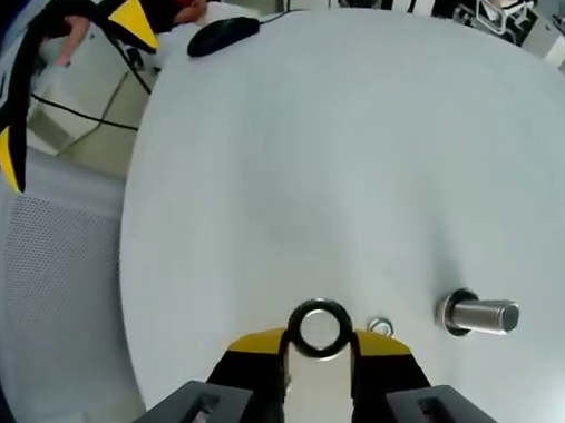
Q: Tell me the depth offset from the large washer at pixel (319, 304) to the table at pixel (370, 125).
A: 71 millimetres
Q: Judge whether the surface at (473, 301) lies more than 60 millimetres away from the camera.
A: yes
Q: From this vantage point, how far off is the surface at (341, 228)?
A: 167 millimetres
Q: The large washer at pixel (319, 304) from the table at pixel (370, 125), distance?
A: 159 millimetres
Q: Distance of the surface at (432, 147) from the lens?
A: 177 millimetres
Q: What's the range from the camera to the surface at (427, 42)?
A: 234 millimetres
